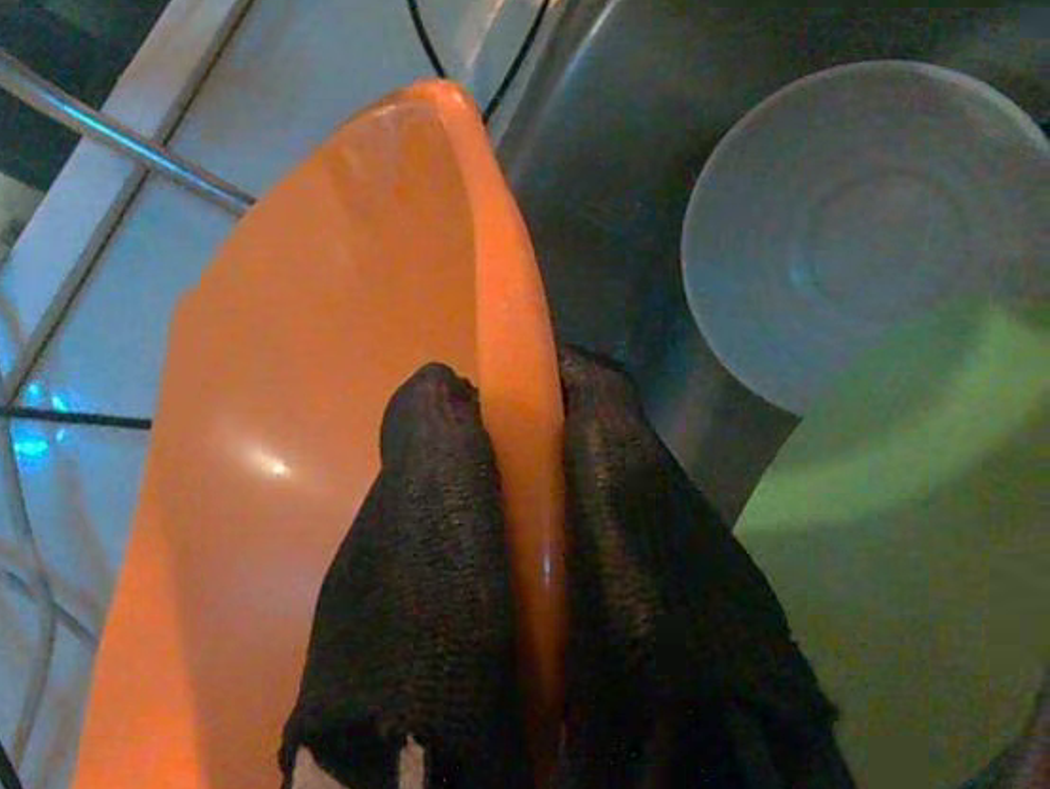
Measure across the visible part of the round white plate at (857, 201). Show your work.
Actual span ≈ 12.8 cm
Endpoints: (799, 80), (913, 315)
Apparent span = √((913 − 799)² + (315 − 80)²) = 261 px
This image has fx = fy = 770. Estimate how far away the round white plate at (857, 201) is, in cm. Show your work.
Distance = focal length × actual span ÷ apparent span = 770 × 12.8 ÷ 261 = 37.8 cm
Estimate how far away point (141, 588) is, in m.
0.230
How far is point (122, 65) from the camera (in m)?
0.553
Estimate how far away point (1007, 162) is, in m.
0.316
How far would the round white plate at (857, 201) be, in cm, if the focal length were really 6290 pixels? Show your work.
Distance = focal length × actual span ÷ apparent span = 6290 × 12.8 ÷ 261 = 308.5 cm
